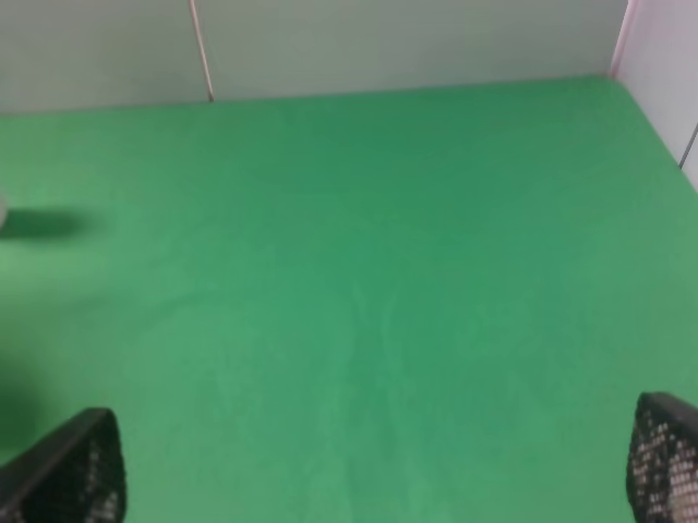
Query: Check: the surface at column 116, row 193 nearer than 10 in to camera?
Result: No.
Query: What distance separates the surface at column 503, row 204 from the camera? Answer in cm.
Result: Roughly 55.6 cm.
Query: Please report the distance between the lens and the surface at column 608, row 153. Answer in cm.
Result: Roughly 60.1 cm.
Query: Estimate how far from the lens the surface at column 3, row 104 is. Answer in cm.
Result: Roughly 64.6 cm.
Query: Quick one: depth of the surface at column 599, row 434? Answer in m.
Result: Roughly 0.402 m.
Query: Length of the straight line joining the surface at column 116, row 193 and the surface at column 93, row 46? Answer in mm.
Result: Roughly 150 mm.
